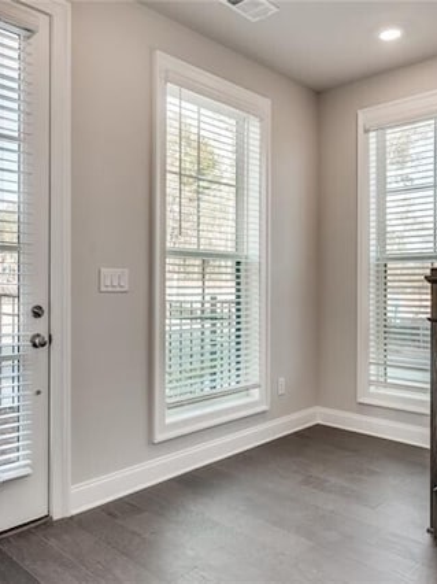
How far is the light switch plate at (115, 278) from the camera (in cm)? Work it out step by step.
Endpoints: (98, 280), (129, 280)
True size: about 16.6 cm
Size in pixels = 129 - 98 = 31 px
Focal length: about 490 px
Distance from the camera = focal length * true size / size in pixels = 490 * 16.6 / 31 = 262.4 cm
